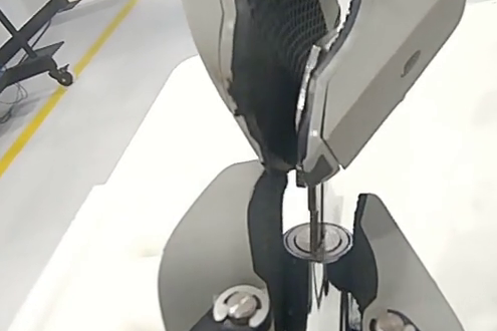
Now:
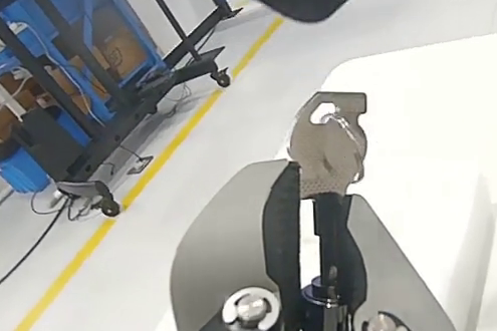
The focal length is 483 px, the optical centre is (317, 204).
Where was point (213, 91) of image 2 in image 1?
[54, 91]
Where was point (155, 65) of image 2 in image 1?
out of view
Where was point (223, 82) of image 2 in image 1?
[65, 81]
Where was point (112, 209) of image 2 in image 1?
out of view
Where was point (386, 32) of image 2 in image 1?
hidden
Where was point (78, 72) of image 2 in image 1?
out of view
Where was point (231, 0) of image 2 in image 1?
out of view
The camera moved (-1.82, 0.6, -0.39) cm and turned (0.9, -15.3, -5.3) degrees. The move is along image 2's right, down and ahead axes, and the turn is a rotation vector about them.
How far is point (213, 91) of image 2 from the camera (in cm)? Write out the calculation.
Match in image 1: (54, 91)
Lens distortion: too large to triangulate
Depth by eye: about 259.8 cm
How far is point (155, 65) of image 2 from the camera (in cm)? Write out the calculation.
Match in image 1: out of view, so can't triangulate
Depth by eye: about 304.8 cm
